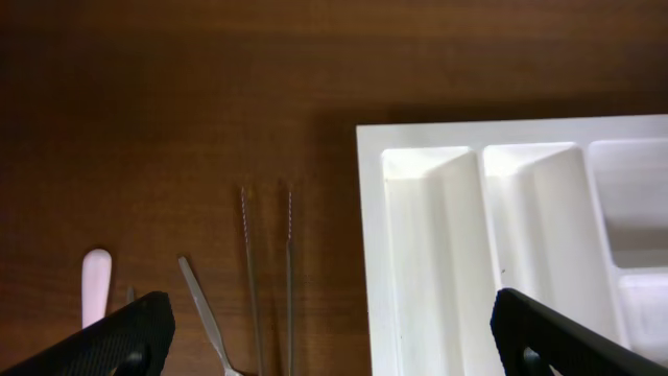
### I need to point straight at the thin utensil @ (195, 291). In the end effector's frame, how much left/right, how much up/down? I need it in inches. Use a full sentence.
To center the thin utensil @ (195, 291) on the tool axis, the gripper moves 4.5 inches to the left and 5.0 inches down.

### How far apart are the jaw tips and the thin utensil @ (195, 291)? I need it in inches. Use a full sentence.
The distance separating the thin utensil @ (195, 291) from the fingertips is 8.7 inches.

